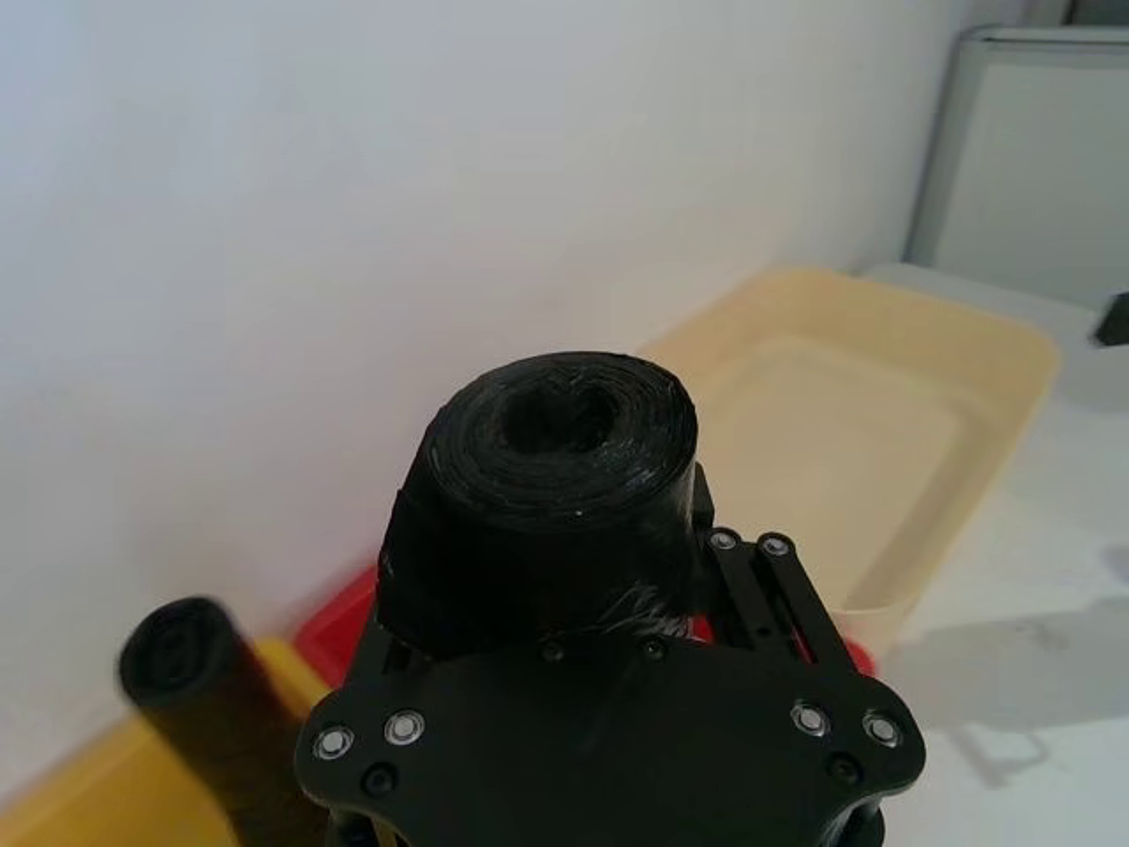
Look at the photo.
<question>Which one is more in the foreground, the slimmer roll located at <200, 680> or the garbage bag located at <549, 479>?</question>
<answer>The garbage bag is nearer.</answer>
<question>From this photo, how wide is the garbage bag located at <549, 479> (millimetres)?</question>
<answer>My estimate is 55 millimetres.</answer>
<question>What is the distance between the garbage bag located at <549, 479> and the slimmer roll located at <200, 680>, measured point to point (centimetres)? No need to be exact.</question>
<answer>About 18 centimetres apart.</answer>
